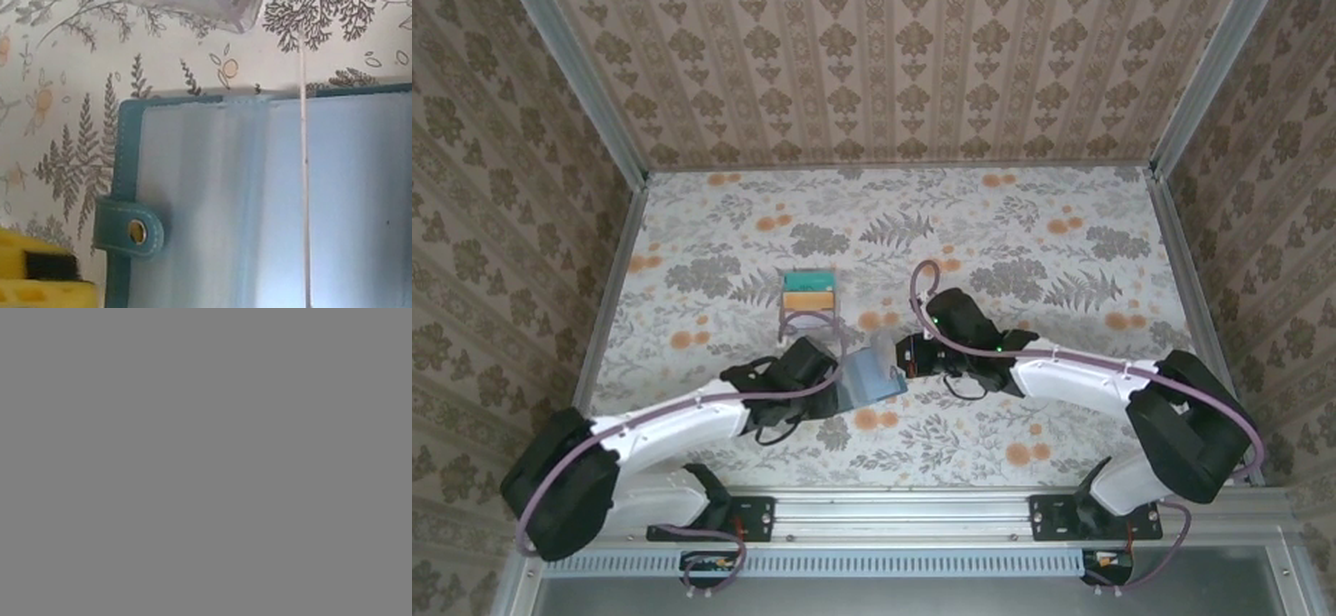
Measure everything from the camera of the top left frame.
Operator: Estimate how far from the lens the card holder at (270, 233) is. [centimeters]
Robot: I'd estimate 18.4 cm.
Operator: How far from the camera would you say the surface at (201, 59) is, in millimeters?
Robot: The depth is 231 mm.
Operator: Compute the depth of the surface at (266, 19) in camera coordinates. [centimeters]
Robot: Approximately 21.0 cm.
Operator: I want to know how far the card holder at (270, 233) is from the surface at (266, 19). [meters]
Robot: Straight line: 0.081 m.
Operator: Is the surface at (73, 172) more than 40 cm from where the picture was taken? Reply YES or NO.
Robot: NO
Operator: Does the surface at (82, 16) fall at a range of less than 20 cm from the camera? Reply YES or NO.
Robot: NO
